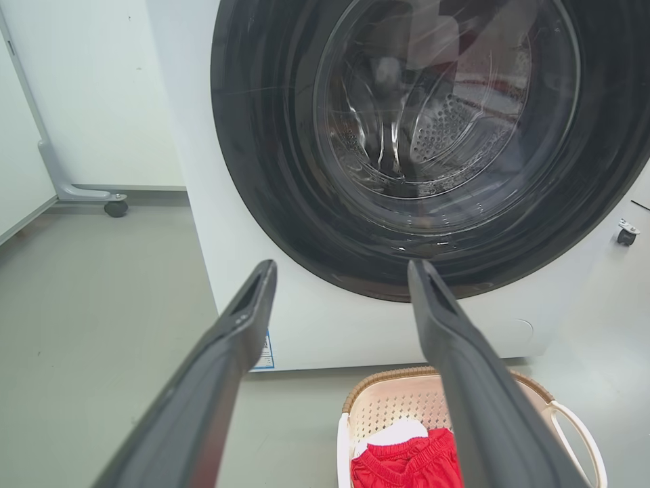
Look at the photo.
Question: Taking the spot at (544, 401) as the closer one, how much farther is the spot at (571, 342)?
[1] 31.2 centimetres
[2] 54.2 centimetres
Answer: [1] 31.2 centimetres

Question: The basket located at (383, 407) closer than 29 centimetres to the lens?
[1] No
[2] Yes
Answer: [1] No

Question: How far away does the spot at (114, 137) sit from the point where this was shot?
[1] 179.1 centimetres
[2] 449.0 centimetres
[3] 283.6 centimetres
[4] 113.1 centimetres
Answer: [4] 113.1 centimetres

